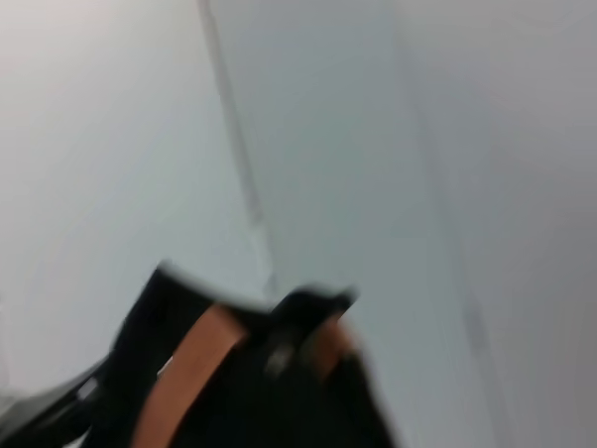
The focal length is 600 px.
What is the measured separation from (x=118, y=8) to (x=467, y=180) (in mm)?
598

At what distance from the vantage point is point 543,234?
1.840ft

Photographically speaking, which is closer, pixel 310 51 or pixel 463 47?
pixel 463 47

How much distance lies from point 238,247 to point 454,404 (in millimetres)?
405

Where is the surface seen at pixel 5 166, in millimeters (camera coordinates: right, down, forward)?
(-393, -78, 818)

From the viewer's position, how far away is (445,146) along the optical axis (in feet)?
2.113

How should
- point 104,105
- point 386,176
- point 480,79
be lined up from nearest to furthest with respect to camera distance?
point 480,79 < point 386,176 < point 104,105

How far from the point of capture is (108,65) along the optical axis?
2.937 ft

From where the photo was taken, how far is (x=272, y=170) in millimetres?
900

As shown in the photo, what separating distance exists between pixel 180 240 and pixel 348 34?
384mm

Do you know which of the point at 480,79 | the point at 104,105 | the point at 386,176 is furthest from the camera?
the point at 104,105

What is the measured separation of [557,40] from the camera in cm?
52.0

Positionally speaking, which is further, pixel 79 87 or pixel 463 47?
pixel 79 87

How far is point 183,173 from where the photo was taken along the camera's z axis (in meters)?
0.916

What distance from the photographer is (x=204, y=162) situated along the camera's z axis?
0.931m

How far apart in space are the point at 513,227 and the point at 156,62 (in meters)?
0.598

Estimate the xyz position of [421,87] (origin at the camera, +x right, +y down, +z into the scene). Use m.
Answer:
(0.135, -0.150, 0.659)

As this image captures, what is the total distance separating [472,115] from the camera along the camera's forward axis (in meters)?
0.608

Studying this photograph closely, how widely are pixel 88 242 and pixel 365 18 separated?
1.572 ft

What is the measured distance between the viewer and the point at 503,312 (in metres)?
0.612

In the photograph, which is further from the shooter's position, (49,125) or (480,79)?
(49,125)

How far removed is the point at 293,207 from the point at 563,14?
452 mm

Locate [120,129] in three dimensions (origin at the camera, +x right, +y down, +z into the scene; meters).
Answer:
(-0.261, -0.139, 0.889)
